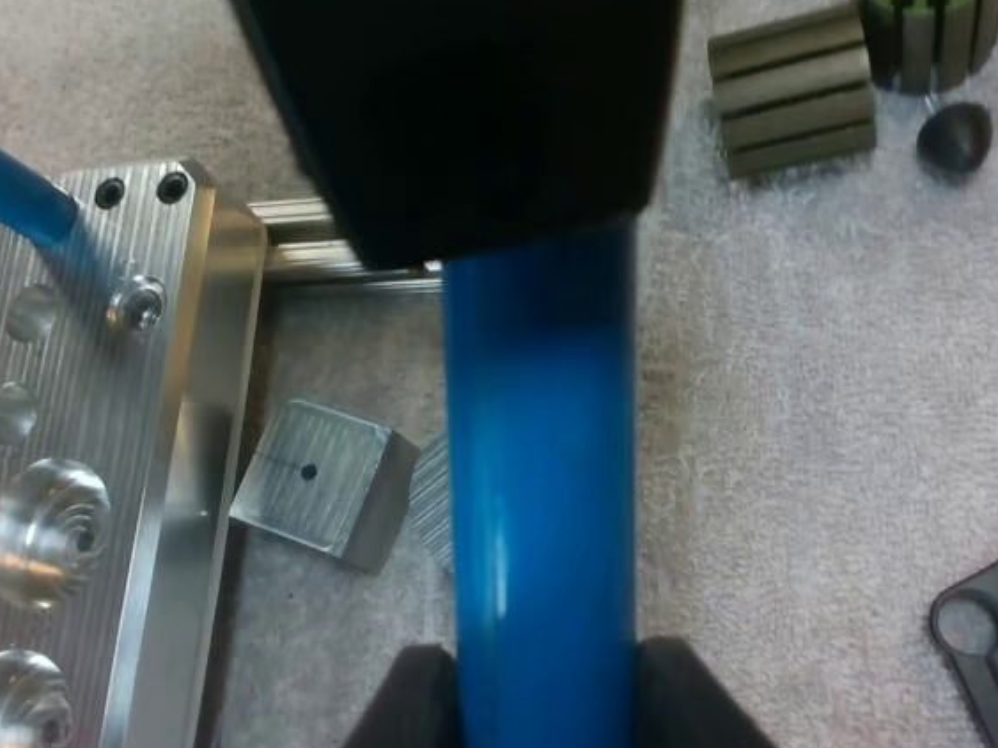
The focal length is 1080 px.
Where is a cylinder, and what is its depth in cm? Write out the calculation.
Pixel: (545, 483)
Edge pixels: (451, 511), (631, 511)
Apparent size = 631 - 451 = 180 px
Actual size ≈ 1.5 cm
Distance = focal length × actual size / apparent size = 1080 × 1.5 / 180 = 9.0 cm
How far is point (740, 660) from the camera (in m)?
0.28
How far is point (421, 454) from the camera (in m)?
0.33
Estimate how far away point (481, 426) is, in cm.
8.3
